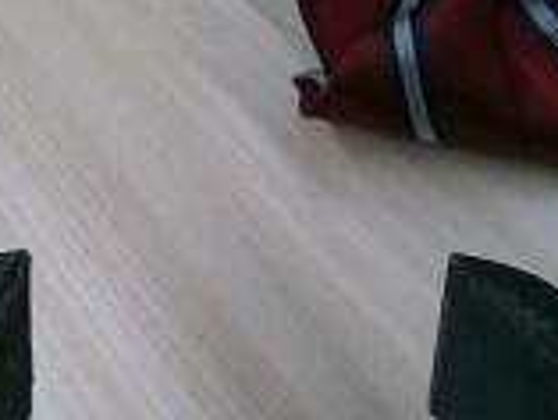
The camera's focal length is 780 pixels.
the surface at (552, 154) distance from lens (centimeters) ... 17
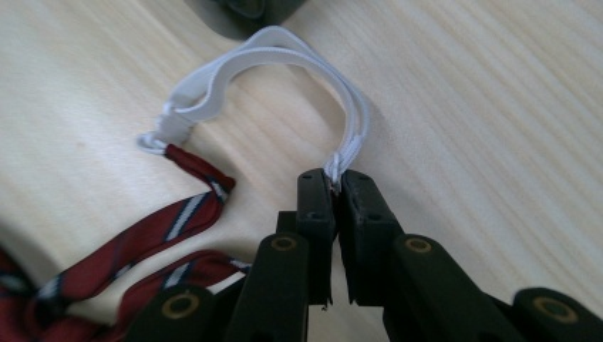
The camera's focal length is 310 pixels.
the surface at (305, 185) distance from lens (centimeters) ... 9
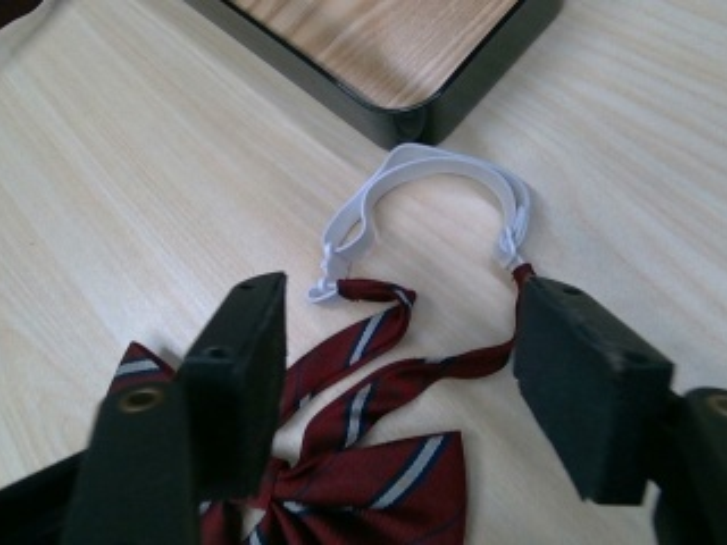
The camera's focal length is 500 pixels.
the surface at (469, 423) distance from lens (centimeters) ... 16
